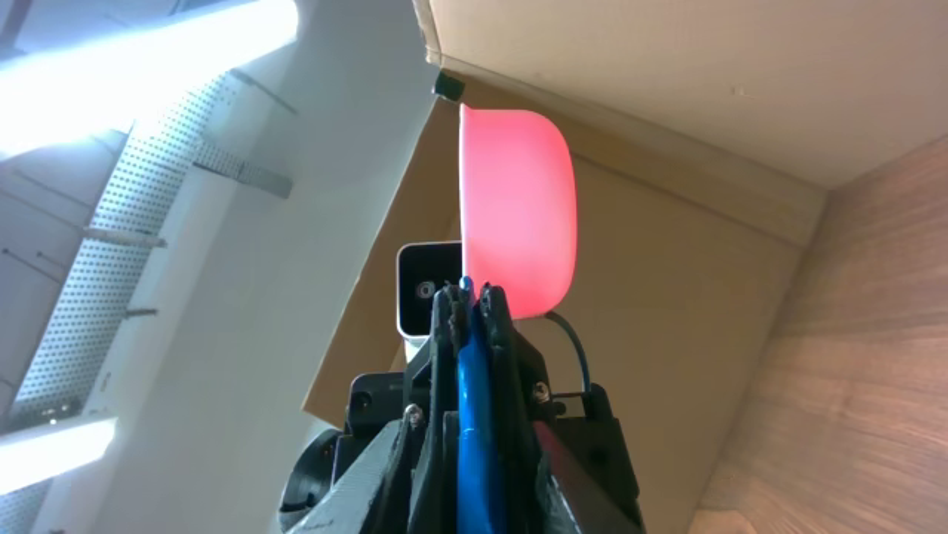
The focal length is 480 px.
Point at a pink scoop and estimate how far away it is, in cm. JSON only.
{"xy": [519, 183], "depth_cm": 13.4}
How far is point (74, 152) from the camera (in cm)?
152.6
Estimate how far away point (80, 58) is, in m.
1.158
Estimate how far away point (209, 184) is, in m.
2.032
